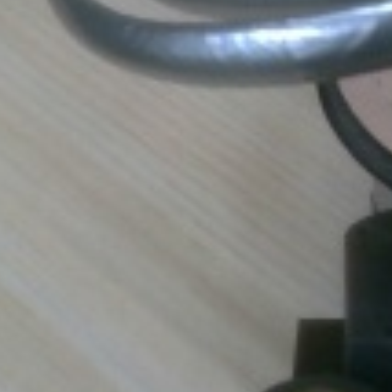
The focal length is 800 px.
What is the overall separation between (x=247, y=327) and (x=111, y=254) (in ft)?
0.097

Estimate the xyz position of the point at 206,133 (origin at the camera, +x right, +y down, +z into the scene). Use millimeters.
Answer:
(3, -11, 150)

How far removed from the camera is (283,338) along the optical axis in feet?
0.437

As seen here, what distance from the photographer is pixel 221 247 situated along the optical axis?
142mm

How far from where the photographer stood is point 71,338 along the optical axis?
148mm

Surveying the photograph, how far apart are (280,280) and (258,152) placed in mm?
24

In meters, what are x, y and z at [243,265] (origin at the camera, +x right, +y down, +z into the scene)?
(0.009, 0.012, 0.140)

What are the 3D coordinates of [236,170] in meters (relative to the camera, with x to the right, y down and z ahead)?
(0.008, -0.005, 0.146)

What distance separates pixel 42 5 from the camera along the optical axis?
173 mm

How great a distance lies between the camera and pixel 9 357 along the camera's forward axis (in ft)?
0.496

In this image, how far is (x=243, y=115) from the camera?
0.148 meters

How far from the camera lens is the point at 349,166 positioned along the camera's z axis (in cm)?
13.8

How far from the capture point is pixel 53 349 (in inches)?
5.84

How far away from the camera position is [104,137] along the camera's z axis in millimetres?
158
